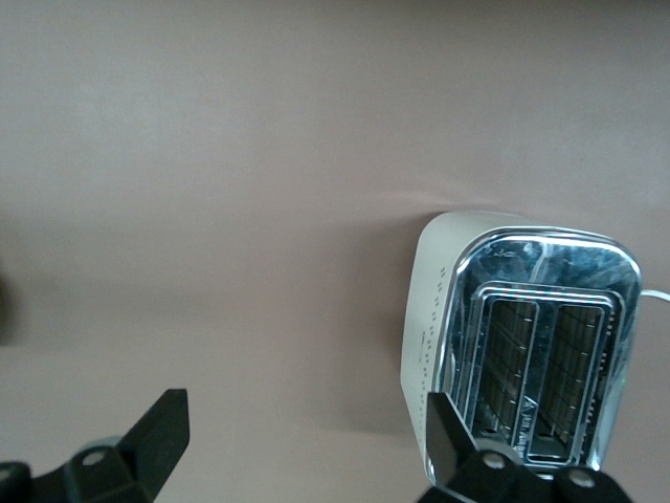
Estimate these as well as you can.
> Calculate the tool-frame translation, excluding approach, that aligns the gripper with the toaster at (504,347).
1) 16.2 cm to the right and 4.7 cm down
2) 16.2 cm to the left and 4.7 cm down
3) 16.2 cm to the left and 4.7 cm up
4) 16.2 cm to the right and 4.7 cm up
1) 16.2 cm to the right and 4.7 cm down
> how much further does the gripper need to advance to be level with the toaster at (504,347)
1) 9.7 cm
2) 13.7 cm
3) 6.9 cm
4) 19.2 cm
4) 19.2 cm
